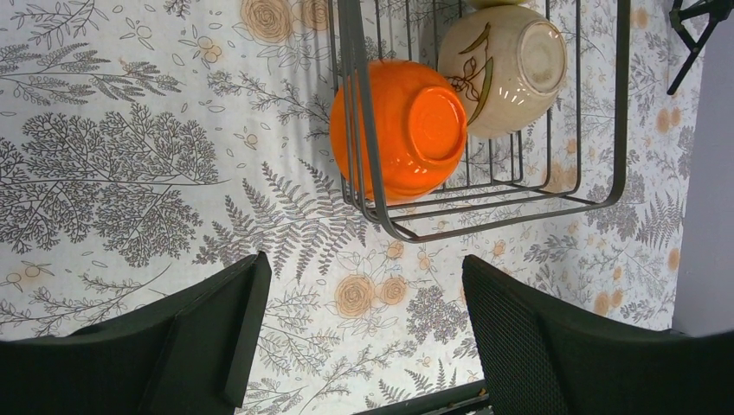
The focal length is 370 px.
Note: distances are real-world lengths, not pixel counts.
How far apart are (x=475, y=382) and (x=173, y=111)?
0.406 m

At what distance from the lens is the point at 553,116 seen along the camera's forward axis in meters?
0.446

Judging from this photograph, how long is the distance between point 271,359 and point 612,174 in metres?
0.506

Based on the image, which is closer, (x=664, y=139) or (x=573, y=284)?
(x=573, y=284)

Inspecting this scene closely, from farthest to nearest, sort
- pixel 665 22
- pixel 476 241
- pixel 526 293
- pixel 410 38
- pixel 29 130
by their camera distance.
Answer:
1. pixel 665 22
2. pixel 476 241
3. pixel 410 38
4. pixel 29 130
5. pixel 526 293

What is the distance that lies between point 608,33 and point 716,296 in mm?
527

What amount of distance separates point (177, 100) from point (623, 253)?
0.611 m

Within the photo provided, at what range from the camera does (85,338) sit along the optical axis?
6.2 cm

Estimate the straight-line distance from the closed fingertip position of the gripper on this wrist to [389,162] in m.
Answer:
0.118

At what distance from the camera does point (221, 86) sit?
0.266m

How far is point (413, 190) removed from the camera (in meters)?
0.272

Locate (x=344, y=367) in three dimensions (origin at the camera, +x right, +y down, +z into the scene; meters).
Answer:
(-0.022, 0.141, 0.336)

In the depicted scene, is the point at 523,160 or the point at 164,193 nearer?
the point at 164,193

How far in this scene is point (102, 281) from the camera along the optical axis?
242mm

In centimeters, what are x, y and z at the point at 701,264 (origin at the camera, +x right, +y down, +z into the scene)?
(61.3, 9.7, 67.8)

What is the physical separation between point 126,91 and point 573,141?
477 millimetres

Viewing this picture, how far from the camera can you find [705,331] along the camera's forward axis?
0.679 m

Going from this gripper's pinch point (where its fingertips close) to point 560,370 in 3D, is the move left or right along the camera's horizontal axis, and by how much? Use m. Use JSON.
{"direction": "right", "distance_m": 0.040}

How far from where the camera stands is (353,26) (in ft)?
0.642

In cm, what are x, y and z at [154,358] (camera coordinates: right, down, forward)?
(-4.1, 2.8, 7.1)

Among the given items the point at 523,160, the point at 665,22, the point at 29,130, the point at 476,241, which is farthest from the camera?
the point at 665,22

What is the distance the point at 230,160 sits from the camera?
0.898 ft

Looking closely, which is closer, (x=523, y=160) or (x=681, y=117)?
(x=523, y=160)

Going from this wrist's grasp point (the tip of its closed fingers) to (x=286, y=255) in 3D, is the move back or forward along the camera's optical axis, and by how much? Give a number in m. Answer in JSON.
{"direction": "forward", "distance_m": 0.152}

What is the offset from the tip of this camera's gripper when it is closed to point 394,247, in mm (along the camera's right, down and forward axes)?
(26, 15, 202)

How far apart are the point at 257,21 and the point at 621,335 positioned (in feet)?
0.964

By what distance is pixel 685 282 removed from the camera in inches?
27.57
